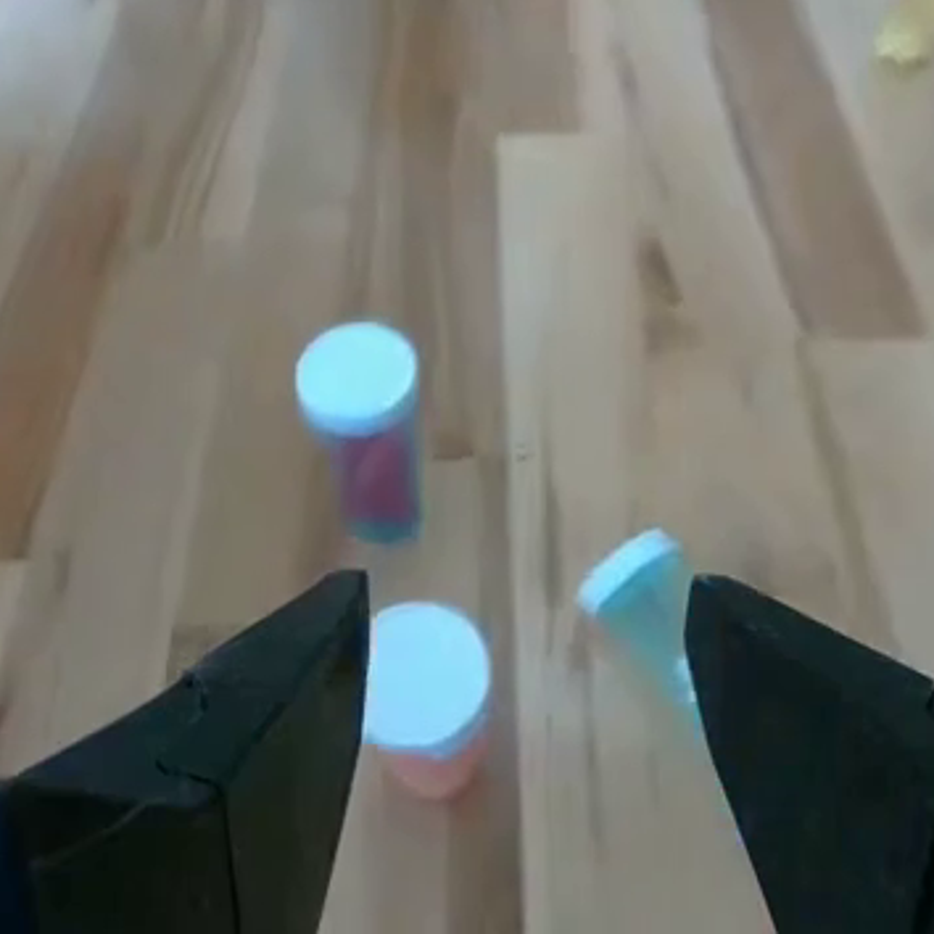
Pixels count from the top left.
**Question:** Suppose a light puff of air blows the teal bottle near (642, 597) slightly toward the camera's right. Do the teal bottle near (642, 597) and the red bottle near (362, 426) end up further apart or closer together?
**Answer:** further apart

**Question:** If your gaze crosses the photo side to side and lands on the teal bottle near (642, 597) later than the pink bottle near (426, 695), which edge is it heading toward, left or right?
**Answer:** right

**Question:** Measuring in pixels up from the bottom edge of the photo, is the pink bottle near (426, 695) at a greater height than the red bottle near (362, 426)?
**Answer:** no

